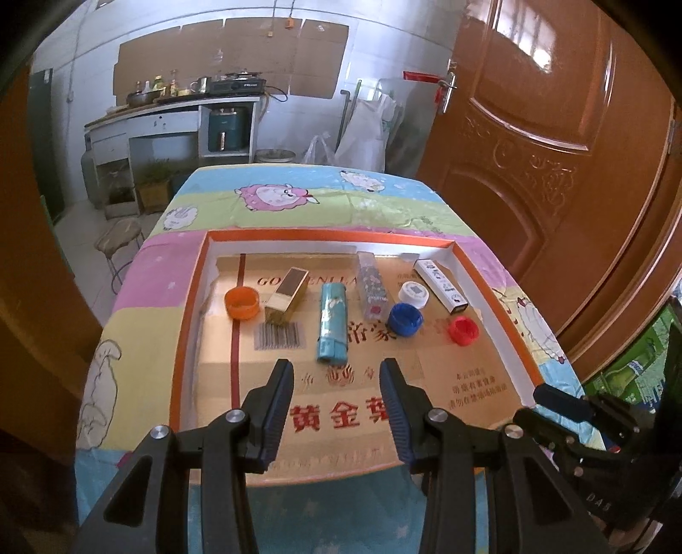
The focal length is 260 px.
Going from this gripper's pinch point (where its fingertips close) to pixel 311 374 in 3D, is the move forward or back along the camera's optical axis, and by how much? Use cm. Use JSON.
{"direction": "forward", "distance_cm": 5.6}

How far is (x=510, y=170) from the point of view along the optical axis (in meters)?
0.553

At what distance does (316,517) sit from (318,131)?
6.844ft

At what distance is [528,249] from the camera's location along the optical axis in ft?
1.770

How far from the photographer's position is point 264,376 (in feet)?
0.581

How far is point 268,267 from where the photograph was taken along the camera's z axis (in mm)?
262

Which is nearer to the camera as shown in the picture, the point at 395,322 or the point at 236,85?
the point at 395,322

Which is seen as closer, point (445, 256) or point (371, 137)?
point (445, 256)

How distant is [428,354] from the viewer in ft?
0.718

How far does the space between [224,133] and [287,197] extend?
135.0 centimetres

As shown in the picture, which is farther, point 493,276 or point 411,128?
point 411,128

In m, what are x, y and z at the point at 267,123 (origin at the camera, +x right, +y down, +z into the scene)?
(-0.509, -1.253, 1.524)

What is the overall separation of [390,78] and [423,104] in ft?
1.882

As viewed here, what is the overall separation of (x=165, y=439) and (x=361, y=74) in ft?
7.279

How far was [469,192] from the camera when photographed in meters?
0.729

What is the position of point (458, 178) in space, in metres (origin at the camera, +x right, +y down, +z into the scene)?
(0.412, -0.413, 0.770)

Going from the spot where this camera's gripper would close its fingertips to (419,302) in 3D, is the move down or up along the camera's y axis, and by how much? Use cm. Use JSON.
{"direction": "up", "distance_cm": 3.0}

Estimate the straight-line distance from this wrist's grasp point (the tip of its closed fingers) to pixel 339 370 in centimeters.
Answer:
6.5

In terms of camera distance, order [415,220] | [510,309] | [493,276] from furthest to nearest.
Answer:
[415,220]
[493,276]
[510,309]

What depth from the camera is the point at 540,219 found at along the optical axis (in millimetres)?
489

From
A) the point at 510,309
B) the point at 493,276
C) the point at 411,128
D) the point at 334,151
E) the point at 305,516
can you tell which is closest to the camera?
the point at 305,516

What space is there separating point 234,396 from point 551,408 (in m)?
0.246

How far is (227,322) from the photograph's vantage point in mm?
201

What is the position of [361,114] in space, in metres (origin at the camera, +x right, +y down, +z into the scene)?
(0.130, -1.047, 1.227)

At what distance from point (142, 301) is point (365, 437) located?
22.8 cm

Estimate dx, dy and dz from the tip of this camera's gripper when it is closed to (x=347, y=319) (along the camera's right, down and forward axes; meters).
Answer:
(0.007, -0.017, 0.085)

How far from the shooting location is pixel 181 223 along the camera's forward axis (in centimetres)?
29.6
